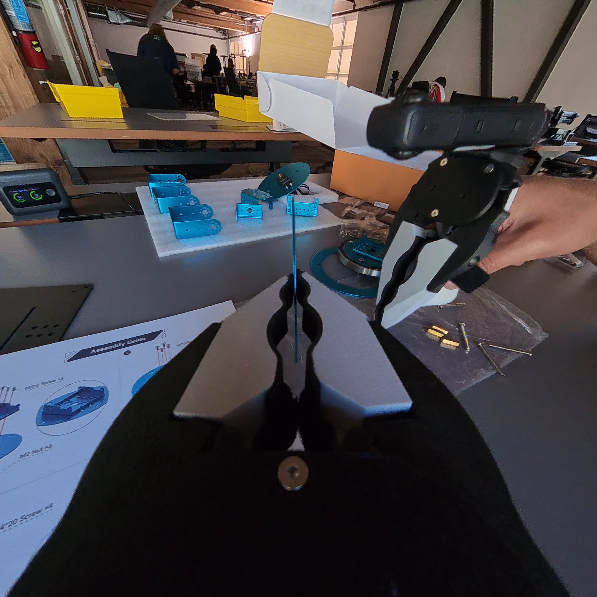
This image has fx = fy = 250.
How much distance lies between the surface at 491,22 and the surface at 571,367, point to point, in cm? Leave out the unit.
761.6
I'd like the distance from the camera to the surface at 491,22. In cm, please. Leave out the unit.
467.9
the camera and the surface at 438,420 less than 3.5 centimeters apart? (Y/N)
N
